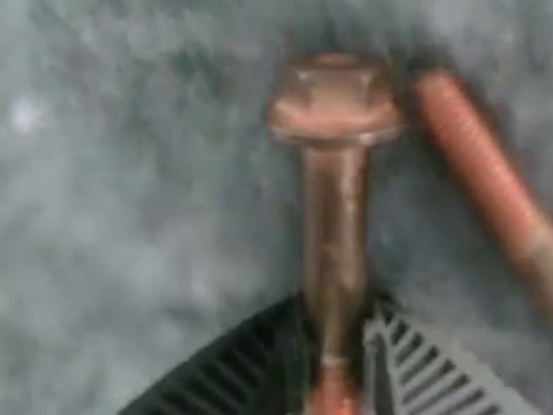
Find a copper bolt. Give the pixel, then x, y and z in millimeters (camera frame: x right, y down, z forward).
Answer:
[333, 196], at (8, -2, 101)

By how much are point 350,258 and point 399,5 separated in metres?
0.04

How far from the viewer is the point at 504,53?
0.10 meters

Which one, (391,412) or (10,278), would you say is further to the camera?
(10,278)

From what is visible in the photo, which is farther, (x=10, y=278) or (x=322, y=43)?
(x=10, y=278)

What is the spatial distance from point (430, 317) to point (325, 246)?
0.91 inches

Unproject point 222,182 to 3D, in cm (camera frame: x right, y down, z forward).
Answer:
(-0.8, -0.4, 11.3)

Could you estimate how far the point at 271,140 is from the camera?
0.11 metres

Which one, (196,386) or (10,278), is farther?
(10,278)

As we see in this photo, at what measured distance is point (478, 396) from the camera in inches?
3.84

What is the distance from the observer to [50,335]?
12.9cm

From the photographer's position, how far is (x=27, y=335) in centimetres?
13.0

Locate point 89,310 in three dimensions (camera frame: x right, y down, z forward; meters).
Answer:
(-0.031, 0.017, 0.126)

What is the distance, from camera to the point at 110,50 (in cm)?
10.9

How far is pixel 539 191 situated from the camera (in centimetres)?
10.5

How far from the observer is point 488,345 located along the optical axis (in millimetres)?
116

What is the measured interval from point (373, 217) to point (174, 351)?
0.04 metres

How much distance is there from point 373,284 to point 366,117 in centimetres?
3.2
